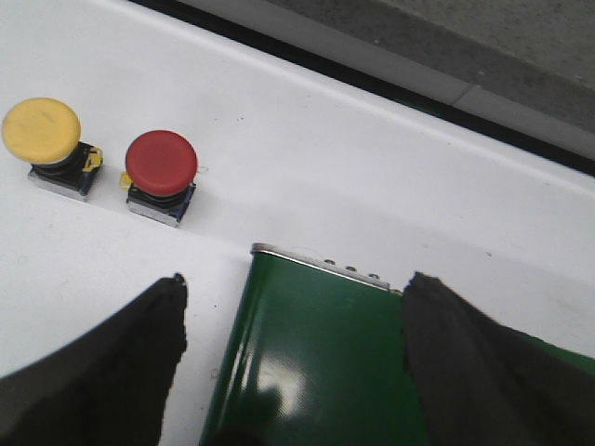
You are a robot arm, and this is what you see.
Tool frame: the yellow button's up/down offset from the tool axis, in mm? Tell me briefly.
Just 24 millimetres up.
Please estimate how far the yellow button lies ahead of the gripper tips along its pointing axis. I need it in mm. Tell me briefly.
About 147 millimetres.
left/right distance from the fingertips to the yellow button
I need it in mm. Tell me briefly.
Should be 133 millimetres to the left.
